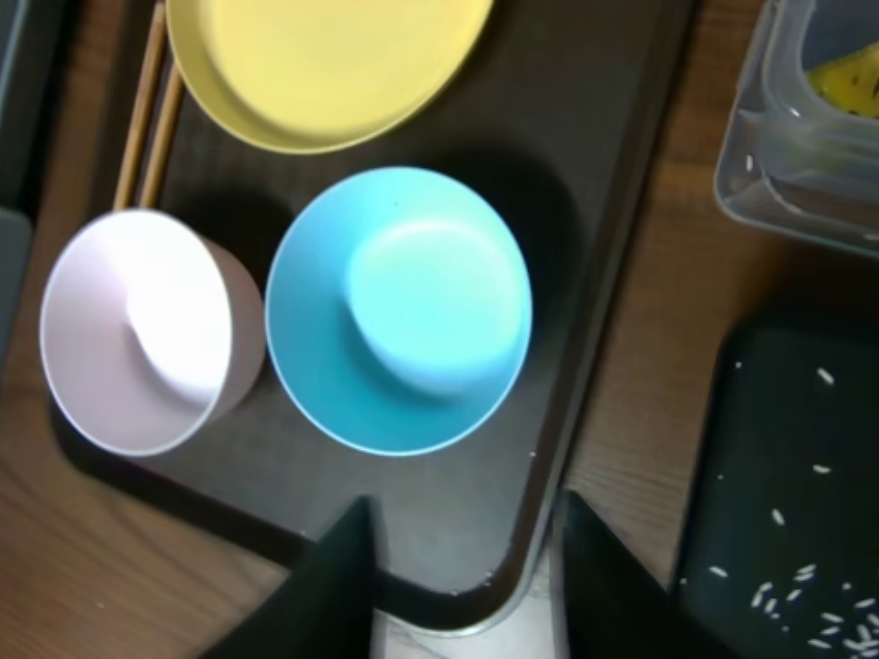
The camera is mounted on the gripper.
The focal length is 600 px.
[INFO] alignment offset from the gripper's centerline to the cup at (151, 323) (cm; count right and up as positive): (-17.7, -6.8)
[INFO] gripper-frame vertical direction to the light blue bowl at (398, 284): down
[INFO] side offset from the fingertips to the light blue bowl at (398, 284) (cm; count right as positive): -3.0
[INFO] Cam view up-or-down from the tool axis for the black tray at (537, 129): up
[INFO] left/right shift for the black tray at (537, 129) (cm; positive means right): 3.6
